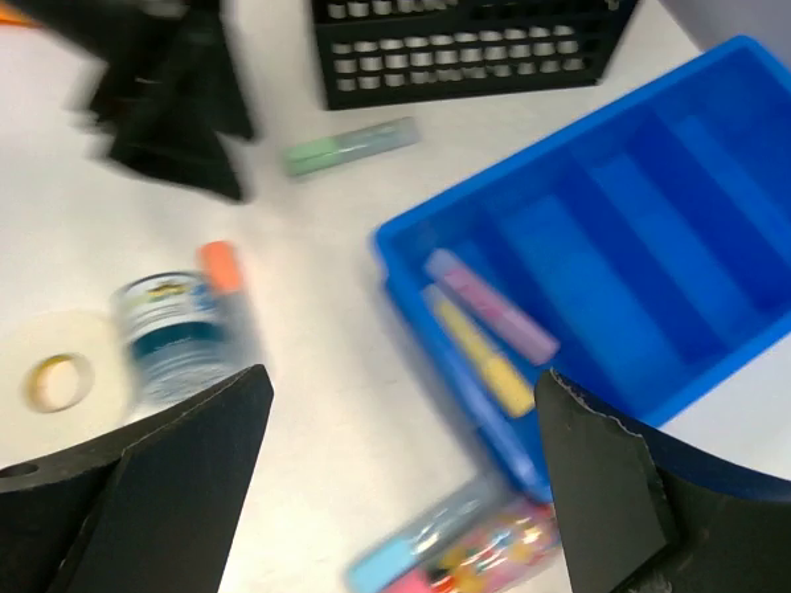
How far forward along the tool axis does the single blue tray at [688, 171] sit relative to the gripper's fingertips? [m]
Around 0.281 m.
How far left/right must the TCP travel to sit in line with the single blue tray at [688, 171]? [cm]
Right by 22.0 cm.
